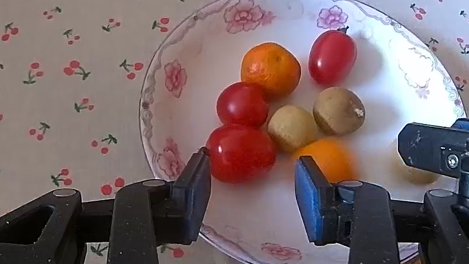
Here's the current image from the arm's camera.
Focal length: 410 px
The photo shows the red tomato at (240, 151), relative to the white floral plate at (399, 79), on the left.
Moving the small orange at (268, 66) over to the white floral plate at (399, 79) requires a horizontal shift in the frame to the right.
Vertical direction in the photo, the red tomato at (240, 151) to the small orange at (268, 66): up.
